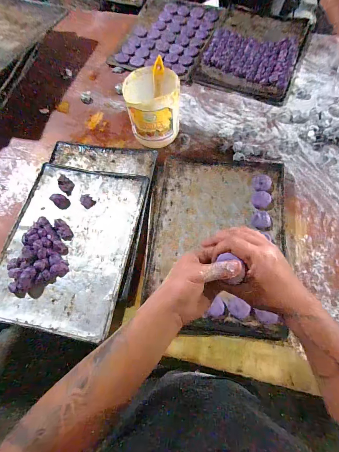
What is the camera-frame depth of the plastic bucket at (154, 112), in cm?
70.0
